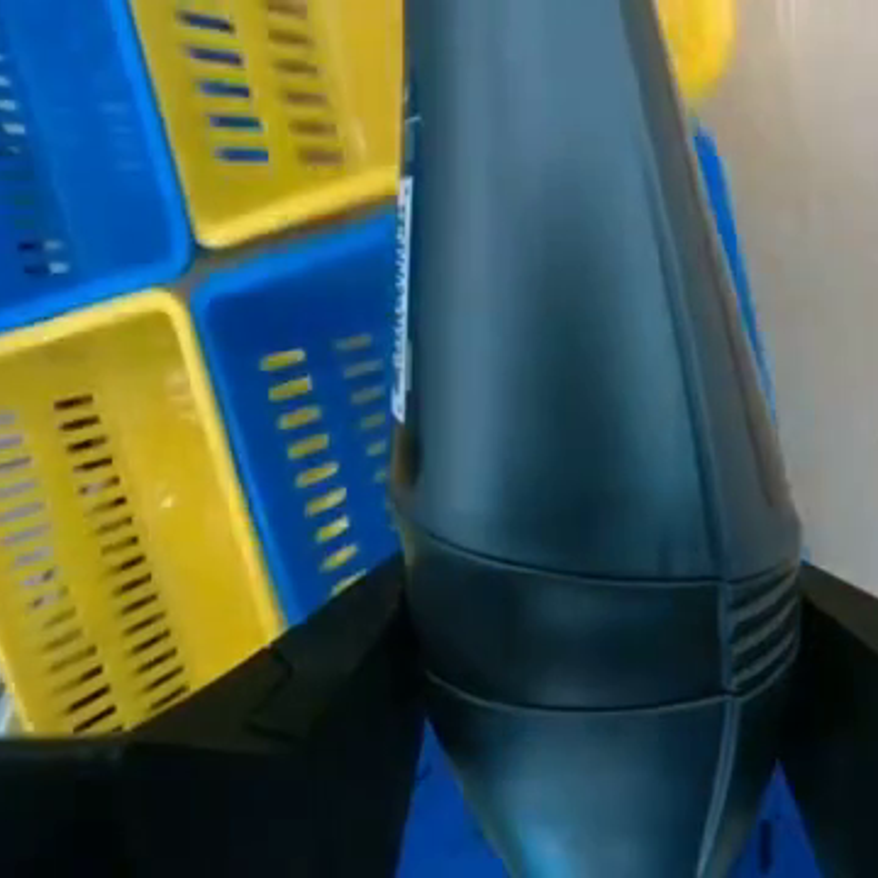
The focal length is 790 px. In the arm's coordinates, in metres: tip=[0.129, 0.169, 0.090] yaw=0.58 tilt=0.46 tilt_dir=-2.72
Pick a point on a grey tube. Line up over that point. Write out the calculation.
Grey tube: at (574, 464)
Going straight down, the gripper lands at: (583, 579)
Gap right in the image ≈ 0.009 m
Gap up in the image ≈ 0.026 m
Image right, in the arm's axes = (cos(yaw), sin(yaw)) = (cos(0.58), sin(0.58)) = (0.836, 0.548)
Image up, in the arm's axes = (-sin(yaw), cos(yaw)) = (-0.548, 0.836)
Move = gap right * image right + gap up * image up = 0.009 * (0.836, 0.548) + 0.026 * (-0.548, 0.836) = (-0.007, 0.027) m
New position = tip + move = (0.129, 0.169) + (-0.007, 0.027) = (0.122, 0.196) m
Distance to move = sqrt((-0.007)^2 + 0.027^2) = 0.028 m
Lined up to begin with (within 0.02 m)? 0.028 >= 0.02, so no
